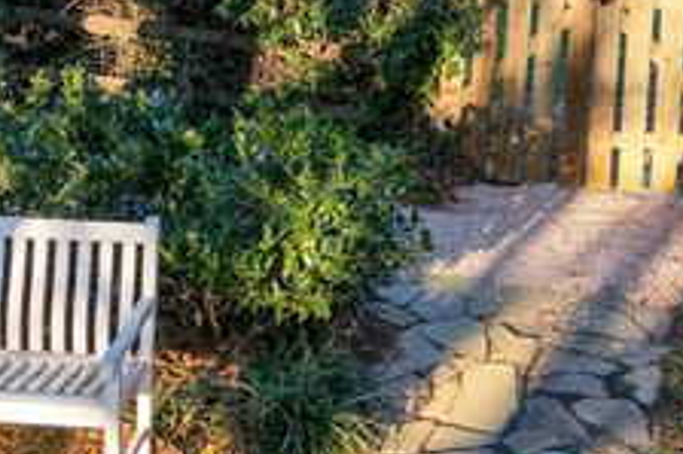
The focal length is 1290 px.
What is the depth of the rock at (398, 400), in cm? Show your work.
Opposite edges: (375, 391), (428, 391)
Real span ≈ 18.7 cm
Span in the image = 428 - 375 = 53 px
Depth = focal length · real span / span in the image = 1290 · 18.7 / 53 = 455.2 cm
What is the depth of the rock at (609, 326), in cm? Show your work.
Opposite edges: (570, 319), (648, 335)
Real span ≈ 32.6 cm
Span in the image = √((648 - 570)² + (335 - 319)²) = 80 px
Depth = focal length · real span / span in the image = 1290 · 32.6 / 80 = 525.7 cm
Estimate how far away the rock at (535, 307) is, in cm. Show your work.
Opposite edges: (504, 297), (572, 305)
Real span ≈ 29.0 cm
Span in the image = √((572 - 504)² + (305 - 297)²) = 68 px
Depth = focal length · real span / span in the image = 1290 · 29.0 / 68 = 550.1 cm
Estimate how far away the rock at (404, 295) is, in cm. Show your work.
Opposite edges: (378, 291), (423, 294)
Real span ≈ 19.5 cm
Span in the image = √((423 - 378)² + (294 - 291)²) = 45 px
Depth = focal length · real span / span in the image = 1290 · 19.5 / 45 = 559.0 cm
